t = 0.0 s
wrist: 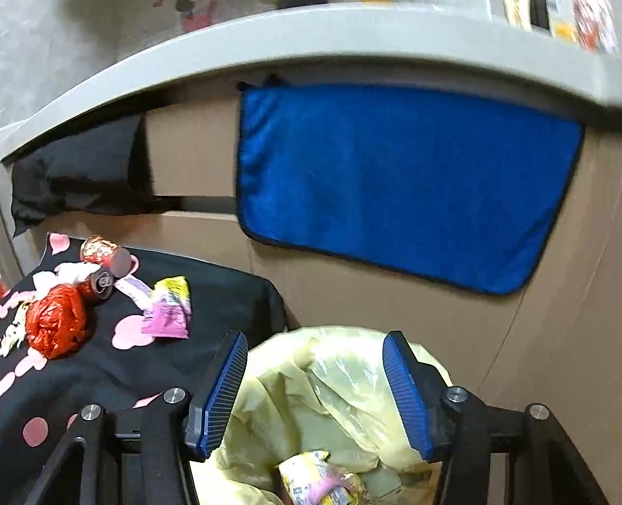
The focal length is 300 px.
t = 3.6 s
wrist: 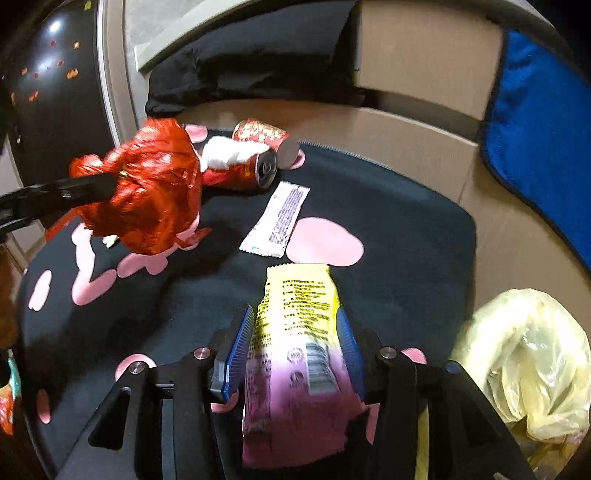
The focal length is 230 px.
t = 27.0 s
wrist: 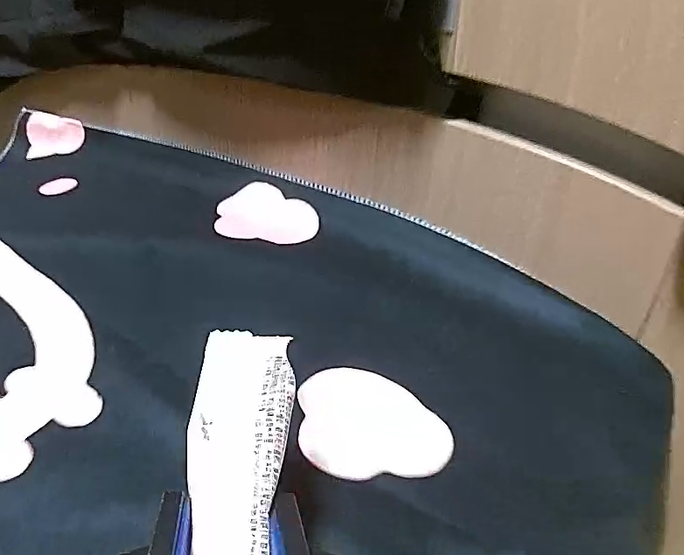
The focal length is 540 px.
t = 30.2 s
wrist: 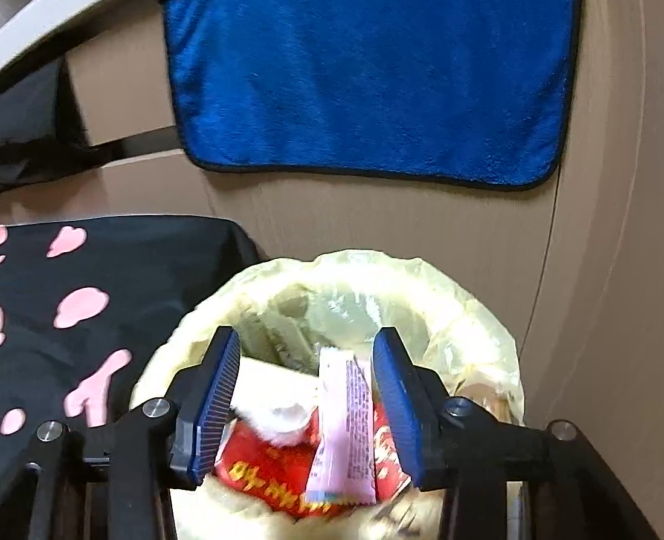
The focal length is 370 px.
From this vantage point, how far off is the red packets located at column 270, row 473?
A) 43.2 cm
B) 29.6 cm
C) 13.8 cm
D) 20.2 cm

D)

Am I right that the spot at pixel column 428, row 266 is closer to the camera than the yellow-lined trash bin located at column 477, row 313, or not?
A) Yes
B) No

B)

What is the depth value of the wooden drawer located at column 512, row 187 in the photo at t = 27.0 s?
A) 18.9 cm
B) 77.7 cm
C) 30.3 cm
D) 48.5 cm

C)

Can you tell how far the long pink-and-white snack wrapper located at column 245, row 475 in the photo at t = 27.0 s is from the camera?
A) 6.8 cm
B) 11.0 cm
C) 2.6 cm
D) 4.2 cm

B)

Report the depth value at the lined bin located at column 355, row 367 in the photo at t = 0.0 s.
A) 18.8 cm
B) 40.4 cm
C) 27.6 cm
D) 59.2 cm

C)

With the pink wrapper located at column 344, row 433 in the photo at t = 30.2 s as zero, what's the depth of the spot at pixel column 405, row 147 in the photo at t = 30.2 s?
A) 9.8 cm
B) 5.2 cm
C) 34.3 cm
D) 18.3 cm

A)

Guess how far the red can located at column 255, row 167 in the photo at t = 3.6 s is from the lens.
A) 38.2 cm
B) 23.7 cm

B)

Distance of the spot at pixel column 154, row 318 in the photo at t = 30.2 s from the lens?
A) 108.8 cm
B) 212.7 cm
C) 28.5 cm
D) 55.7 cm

C)

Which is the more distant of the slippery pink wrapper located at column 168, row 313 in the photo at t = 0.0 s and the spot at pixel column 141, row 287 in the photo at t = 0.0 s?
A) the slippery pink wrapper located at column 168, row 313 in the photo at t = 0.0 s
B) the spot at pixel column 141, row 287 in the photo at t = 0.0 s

B)

